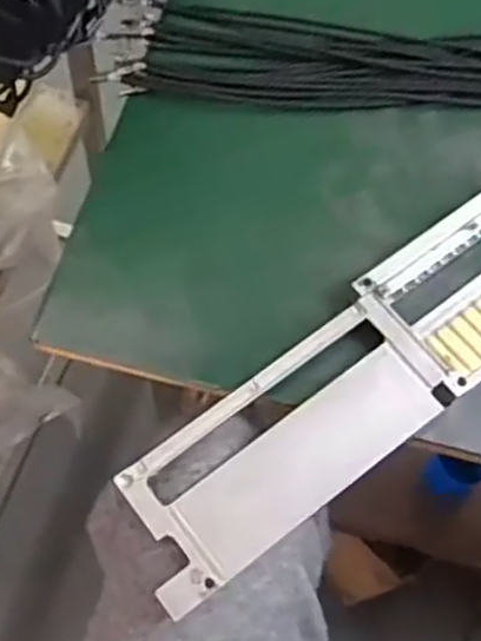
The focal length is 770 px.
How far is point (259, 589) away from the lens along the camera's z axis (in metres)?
0.445

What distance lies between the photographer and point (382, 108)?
1.904 ft

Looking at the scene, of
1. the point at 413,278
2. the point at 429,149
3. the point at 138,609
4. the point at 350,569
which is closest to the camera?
the point at 138,609

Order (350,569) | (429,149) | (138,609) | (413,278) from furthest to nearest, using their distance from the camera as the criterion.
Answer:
(350,569), (429,149), (413,278), (138,609)

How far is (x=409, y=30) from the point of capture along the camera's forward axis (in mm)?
778

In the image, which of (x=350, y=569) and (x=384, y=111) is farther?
(x=350, y=569)

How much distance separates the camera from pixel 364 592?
1025 mm

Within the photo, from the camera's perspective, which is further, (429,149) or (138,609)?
(429,149)

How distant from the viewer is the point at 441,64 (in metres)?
0.593

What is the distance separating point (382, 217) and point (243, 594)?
0.890 ft

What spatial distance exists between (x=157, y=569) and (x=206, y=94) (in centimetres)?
33.9

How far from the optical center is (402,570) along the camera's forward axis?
90.8 cm

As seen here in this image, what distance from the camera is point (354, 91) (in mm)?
578

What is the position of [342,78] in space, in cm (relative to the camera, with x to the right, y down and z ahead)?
(7.6, -17.9, 58.1)

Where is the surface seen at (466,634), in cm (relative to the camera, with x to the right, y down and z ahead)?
(33.8, 47.1, 112.0)

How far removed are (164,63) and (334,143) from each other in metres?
0.144

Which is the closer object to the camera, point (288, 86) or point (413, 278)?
point (413, 278)

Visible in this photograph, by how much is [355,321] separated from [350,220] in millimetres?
84

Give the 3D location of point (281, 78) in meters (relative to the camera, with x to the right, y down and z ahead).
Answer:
(0.030, -0.179, 0.579)

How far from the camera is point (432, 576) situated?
44.38 inches

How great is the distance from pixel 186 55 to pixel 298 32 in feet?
0.296

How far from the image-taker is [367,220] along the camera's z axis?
540mm

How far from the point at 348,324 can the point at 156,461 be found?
5.96 inches
